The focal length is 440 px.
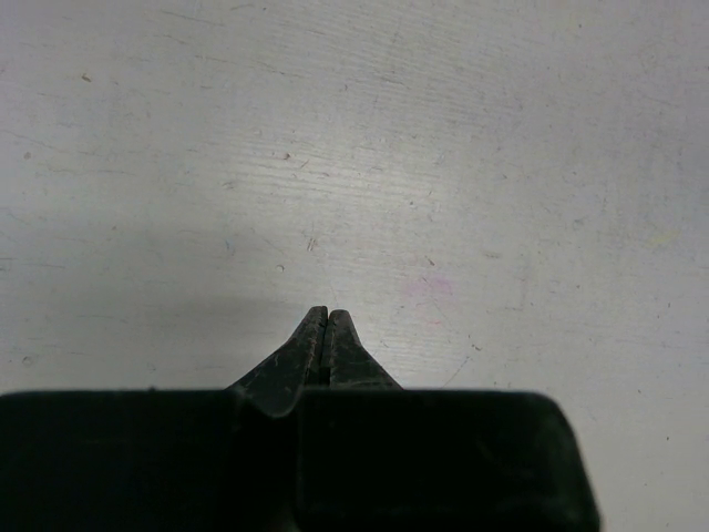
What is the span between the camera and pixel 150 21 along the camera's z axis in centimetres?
19.6

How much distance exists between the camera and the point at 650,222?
26.6cm

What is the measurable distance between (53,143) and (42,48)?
1.59 inches

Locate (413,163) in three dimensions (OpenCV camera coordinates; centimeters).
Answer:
(3.6, -5.6, 22.9)

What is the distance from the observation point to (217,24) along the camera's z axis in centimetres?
20.2

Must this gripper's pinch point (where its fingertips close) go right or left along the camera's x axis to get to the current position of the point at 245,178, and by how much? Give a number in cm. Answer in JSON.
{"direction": "left", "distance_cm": 4.4}

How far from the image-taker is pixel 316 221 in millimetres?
221

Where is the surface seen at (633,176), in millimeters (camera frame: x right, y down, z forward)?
(173, -56, 260)

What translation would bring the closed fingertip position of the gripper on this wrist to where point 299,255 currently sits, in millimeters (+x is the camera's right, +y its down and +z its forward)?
(-18, -24, 72)

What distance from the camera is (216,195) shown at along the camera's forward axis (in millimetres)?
210

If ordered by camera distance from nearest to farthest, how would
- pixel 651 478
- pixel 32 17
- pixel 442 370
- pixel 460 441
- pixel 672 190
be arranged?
pixel 460 441 → pixel 32 17 → pixel 442 370 → pixel 672 190 → pixel 651 478

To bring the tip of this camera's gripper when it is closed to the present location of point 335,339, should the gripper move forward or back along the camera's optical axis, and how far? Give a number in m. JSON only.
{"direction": "back", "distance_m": 0.038}

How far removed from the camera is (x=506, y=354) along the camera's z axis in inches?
10.00

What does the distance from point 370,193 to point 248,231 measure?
0.065 metres

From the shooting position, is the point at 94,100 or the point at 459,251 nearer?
the point at 94,100

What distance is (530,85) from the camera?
0.239 m

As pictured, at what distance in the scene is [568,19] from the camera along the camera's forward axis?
240mm

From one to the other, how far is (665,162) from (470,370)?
176 mm

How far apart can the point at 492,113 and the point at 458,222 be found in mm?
62

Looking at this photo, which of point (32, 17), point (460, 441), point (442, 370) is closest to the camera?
point (460, 441)

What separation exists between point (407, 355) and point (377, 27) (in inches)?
6.76

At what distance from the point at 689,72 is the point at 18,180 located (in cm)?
36.8

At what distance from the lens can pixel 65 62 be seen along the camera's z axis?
19.0 cm

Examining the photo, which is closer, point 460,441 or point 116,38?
point 460,441

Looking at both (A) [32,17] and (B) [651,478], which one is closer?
(A) [32,17]

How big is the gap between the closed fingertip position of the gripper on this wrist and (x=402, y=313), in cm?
9.5

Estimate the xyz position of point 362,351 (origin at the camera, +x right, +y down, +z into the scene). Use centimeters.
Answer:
(0.4, 1.9, 10.3)
